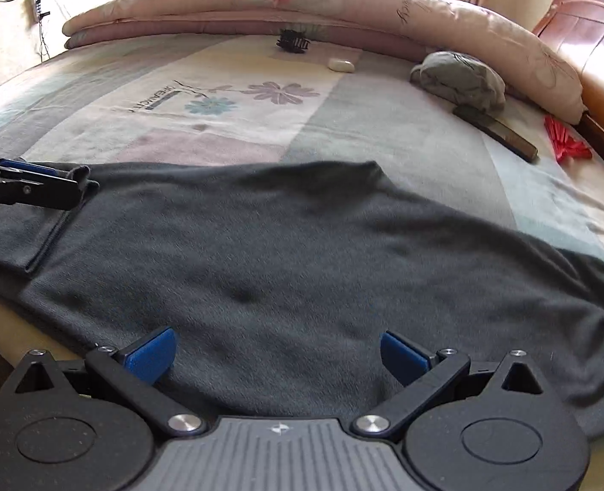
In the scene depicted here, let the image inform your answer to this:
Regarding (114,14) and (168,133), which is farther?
(114,14)

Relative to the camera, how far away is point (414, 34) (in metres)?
0.644

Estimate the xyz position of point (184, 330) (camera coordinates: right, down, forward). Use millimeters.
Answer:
(-62, 45, 158)

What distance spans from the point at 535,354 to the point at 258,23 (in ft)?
3.155

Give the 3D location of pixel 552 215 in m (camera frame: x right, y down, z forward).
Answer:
(0.300, -0.039, 0.290)

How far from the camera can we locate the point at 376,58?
677 mm

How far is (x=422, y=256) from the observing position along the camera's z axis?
214 mm

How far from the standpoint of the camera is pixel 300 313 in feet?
0.570

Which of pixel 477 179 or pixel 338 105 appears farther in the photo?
pixel 338 105

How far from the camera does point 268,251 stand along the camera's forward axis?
0.200 metres

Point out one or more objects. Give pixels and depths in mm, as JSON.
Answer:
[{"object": "pastel flower-printed bedspread", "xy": [226, 91], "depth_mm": 427}, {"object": "folded pink floral quilt", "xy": [291, 6], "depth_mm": 678}]

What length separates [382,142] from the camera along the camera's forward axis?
339 millimetres

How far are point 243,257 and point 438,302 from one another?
12.7 centimetres

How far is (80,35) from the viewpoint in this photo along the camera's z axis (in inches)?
34.38

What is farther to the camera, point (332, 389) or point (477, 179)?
point (477, 179)

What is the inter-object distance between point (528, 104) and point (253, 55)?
0.736 m

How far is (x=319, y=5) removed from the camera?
656mm

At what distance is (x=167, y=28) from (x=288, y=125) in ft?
2.822
